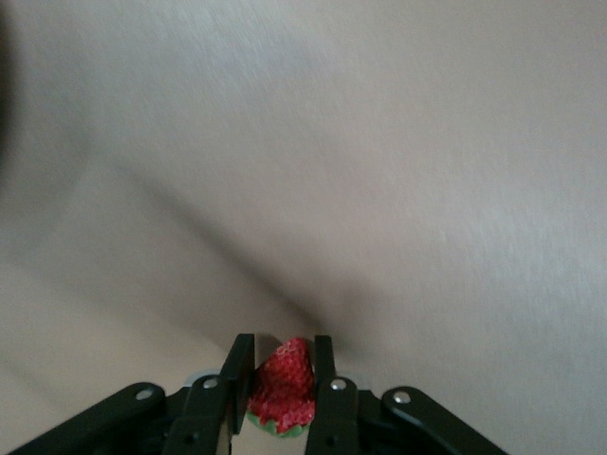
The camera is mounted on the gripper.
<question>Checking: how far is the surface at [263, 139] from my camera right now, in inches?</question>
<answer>About 6 in</answer>
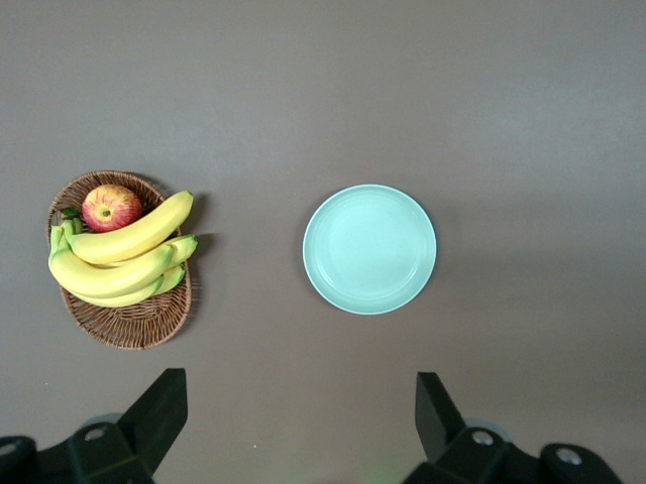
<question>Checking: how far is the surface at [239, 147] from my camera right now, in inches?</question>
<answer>About 23 in</answer>
